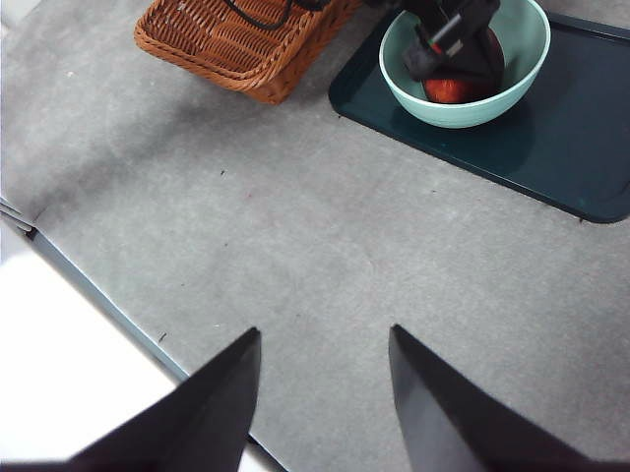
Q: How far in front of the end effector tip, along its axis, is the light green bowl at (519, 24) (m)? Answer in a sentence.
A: In the gripper's forward direction, the gap from the tips to the light green bowl at (519, 24) measures 0.268 m.
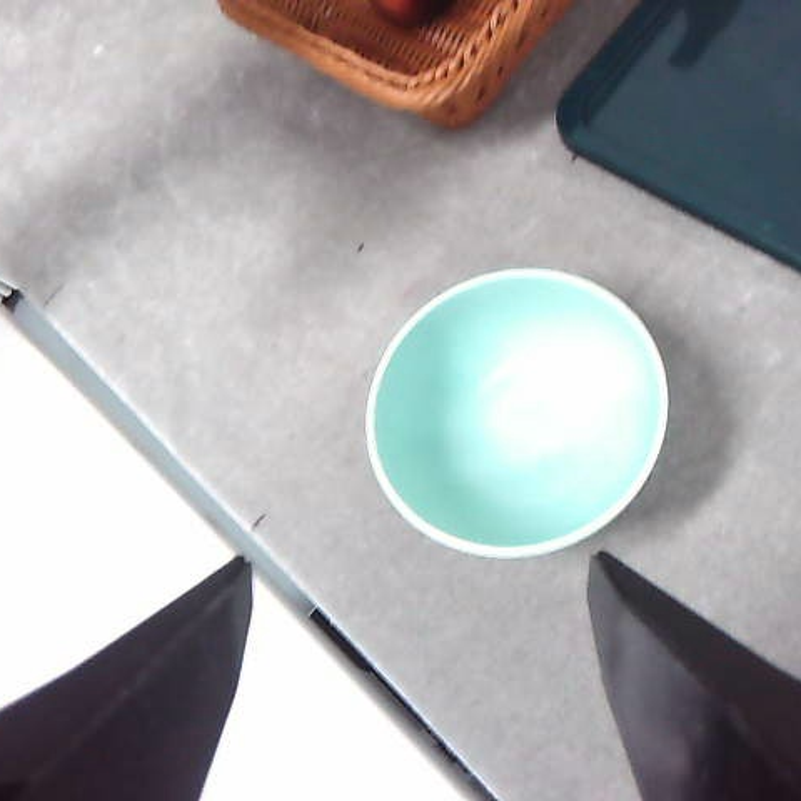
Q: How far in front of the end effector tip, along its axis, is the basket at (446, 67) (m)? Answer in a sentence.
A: In the gripper's forward direction, the gap from the tips to the basket at (446, 67) measures 0.286 m.
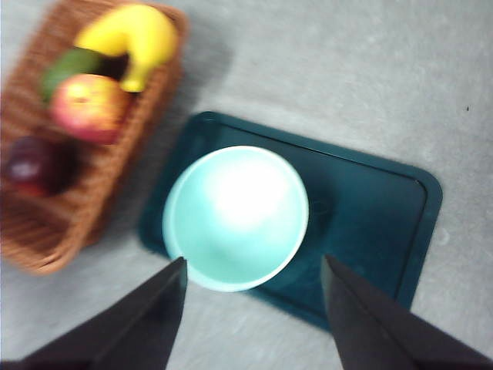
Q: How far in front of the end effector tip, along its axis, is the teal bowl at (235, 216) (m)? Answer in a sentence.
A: In the gripper's forward direction, the gap from the tips to the teal bowl at (235, 216) measures 0.205 m.
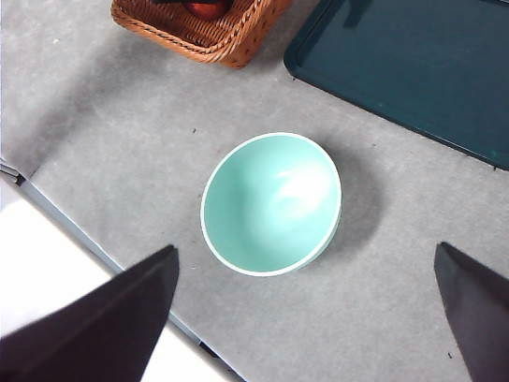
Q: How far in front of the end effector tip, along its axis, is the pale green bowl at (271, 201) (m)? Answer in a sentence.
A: In the gripper's forward direction, the gap from the tips to the pale green bowl at (271, 201) measures 0.252 m.
